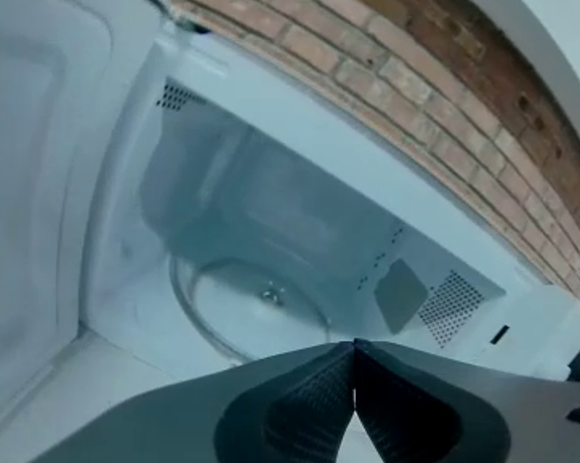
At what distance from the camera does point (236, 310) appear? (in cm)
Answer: 26.5 cm.
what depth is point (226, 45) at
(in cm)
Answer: 10.6 cm.
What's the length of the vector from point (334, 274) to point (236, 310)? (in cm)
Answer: 20.2 cm.
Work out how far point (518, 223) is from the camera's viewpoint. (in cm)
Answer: 43.9 cm.
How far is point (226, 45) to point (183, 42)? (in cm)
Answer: 2.4 cm.
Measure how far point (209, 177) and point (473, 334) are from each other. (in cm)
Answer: 37.7 cm.
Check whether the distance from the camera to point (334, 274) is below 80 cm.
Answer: Yes.
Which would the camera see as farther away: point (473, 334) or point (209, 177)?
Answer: Point (209, 177).
